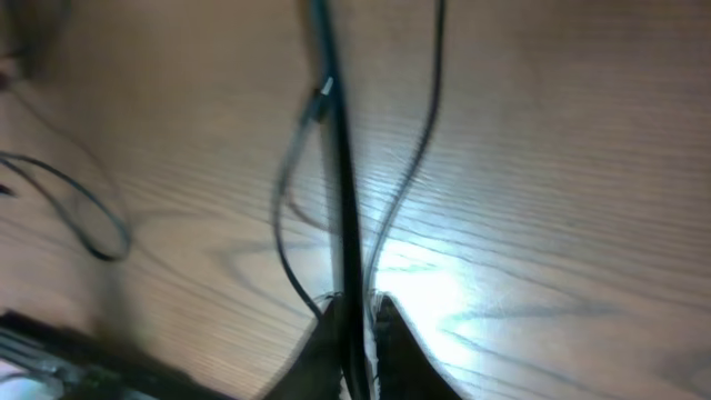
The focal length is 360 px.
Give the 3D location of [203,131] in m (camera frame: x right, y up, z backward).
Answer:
(-0.118, 0.053, -0.285)

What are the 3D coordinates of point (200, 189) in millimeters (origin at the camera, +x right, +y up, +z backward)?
(-128, 8, -303)

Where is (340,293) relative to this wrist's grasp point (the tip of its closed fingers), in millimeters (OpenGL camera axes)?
(-9, -41, -192)

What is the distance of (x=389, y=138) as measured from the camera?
23.8 cm

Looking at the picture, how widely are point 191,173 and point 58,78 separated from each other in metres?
0.16

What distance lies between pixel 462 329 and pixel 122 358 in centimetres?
39.0

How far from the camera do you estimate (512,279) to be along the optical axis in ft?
0.78

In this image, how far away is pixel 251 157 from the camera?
277 millimetres

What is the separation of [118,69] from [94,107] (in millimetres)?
47

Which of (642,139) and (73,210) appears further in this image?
(73,210)

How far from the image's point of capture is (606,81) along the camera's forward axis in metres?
0.19

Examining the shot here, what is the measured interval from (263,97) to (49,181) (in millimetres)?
274

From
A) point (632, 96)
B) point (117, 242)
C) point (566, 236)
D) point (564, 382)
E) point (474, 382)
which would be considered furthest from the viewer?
point (117, 242)

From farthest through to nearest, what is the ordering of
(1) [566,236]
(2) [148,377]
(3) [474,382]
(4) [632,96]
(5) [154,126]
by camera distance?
(2) [148,377], (5) [154,126], (3) [474,382], (1) [566,236], (4) [632,96]

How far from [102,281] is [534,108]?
0.44 metres

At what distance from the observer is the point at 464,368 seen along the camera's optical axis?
0.884 ft

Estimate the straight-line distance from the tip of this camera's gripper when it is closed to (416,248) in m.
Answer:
0.17

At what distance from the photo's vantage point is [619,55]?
0.610 feet

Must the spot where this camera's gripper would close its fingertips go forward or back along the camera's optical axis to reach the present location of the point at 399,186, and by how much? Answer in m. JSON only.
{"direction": "forward", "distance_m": 0.150}

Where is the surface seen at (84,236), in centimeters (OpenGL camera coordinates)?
(-27.9, -3.9, -37.2)

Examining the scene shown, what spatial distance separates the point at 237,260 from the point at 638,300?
290 mm

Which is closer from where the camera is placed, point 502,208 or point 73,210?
point 502,208

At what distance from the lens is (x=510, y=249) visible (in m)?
0.23

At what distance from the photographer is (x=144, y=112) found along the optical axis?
0.979 feet

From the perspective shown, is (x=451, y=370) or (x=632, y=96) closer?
(x=632, y=96)

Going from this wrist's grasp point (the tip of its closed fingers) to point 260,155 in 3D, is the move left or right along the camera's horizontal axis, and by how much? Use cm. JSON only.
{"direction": "left", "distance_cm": 7.0}

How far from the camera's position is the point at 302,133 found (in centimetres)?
25.8
